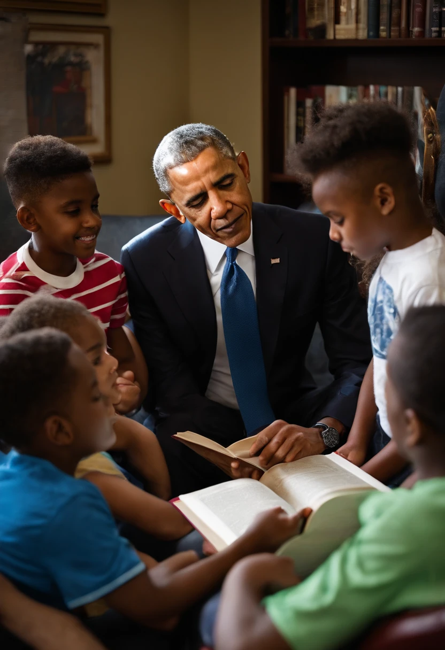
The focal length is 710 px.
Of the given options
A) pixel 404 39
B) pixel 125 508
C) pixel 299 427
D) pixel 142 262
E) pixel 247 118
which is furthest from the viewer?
pixel 247 118

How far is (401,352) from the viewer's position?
1.04m

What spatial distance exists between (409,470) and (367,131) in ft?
2.32

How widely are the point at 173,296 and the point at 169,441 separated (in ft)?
1.40

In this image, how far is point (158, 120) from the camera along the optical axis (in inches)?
127

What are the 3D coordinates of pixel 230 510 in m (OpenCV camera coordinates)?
(0.02, 0.34, 1.29)

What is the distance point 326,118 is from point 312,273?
1.93ft

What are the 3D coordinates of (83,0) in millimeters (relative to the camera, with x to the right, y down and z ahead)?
(-550, -1285, 2801)

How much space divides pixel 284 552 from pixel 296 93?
2334mm

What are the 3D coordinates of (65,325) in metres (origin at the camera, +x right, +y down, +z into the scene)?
(-0.30, 0.00, 1.35)

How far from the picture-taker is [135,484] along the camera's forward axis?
5.58ft

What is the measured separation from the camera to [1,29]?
2592 mm

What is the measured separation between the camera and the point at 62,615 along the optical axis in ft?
3.68

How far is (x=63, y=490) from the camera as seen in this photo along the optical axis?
1.12 metres

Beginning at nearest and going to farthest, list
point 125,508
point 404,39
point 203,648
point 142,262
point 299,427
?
point 203,648 → point 125,508 → point 299,427 → point 142,262 → point 404,39

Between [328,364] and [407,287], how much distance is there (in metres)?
1.05

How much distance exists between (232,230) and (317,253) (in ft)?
0.93

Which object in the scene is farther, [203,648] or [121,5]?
[121,5]

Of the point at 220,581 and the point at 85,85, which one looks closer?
the point at 220,581

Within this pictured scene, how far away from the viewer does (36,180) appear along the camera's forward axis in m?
1.78

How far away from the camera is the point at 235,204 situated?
1853 mm

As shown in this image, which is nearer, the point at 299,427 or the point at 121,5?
the point at 299,427

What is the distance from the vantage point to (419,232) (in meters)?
1.37
